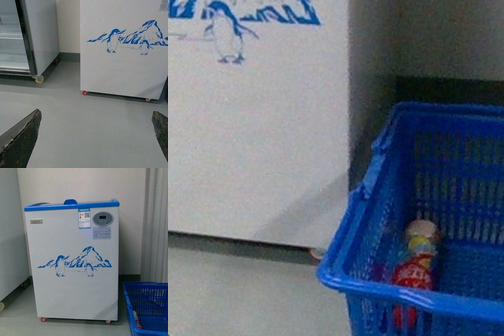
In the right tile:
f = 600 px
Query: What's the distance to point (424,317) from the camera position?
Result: About 61.6 centimetres.
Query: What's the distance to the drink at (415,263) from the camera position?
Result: About 87.2 centimetres.
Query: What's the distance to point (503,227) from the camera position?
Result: About 96.5 centimetres.
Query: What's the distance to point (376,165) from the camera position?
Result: About 78.1 centimetres.
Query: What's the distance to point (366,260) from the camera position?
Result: About 71.4 centimetres.
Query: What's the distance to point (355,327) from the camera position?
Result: About 63.8 centimetres.
